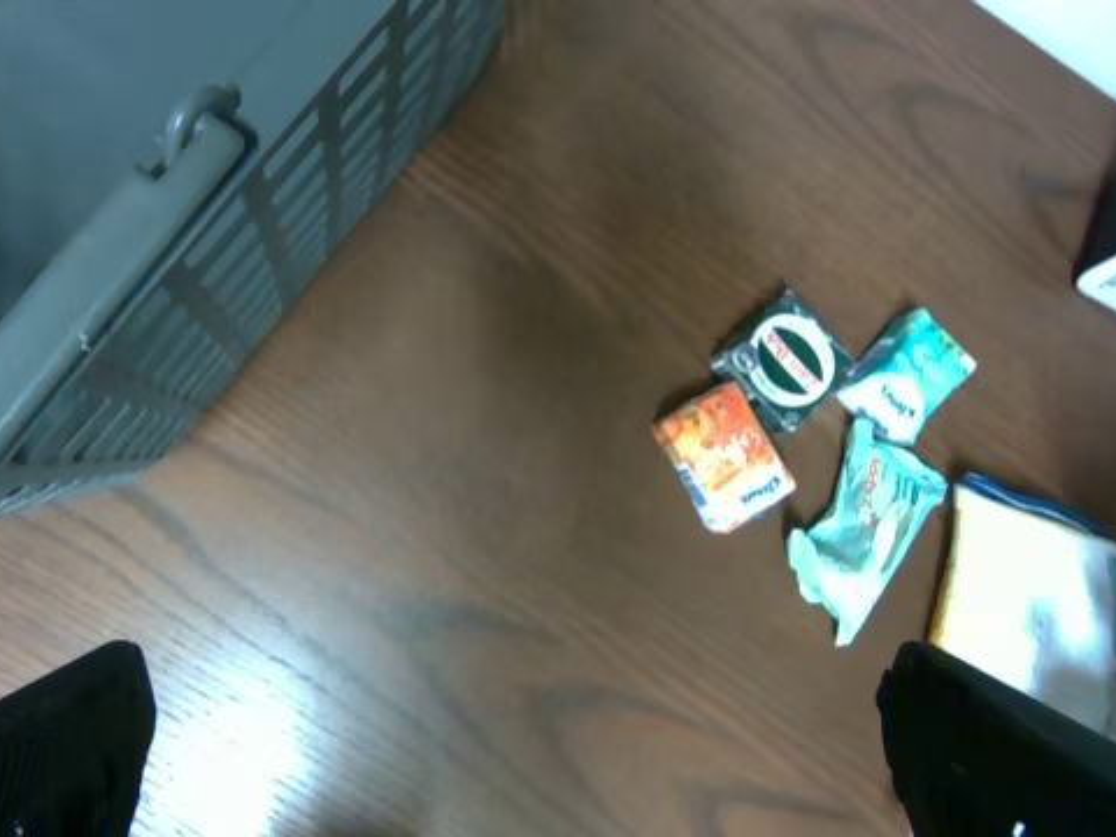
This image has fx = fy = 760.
How long is the package at (714, 440) from one end to the other?
Answer:
0.076 meters.
Width of the package at (714, 440) please.
Answer:
0.053 meters.
Between the snack bag at (914, 368) and the package at (714, 440), what's the distance?
Answer:
0.135 meters.
What's the minimum gripper opening that fits around the snack bag at (914, 368)?
Answer:
0.071 meters.
